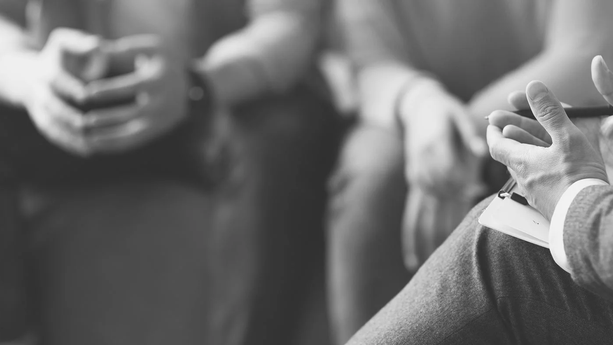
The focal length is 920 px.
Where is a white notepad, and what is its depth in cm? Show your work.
Pixel: (516, 221)
Edges: (485, 209), (548, 233)
Size in the image = √((548 − 485)² + (233 − 209)²) = 67 px
Physical size ≈ 5.4 cm
Depth = focal length × physical size / size in the image = 920 × 5.4 / 67 = 74.1 cm
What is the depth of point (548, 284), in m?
0.752
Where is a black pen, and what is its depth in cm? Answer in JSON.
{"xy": [591, 111], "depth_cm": 79.0}
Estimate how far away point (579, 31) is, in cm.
117.9
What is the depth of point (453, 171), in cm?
110.0
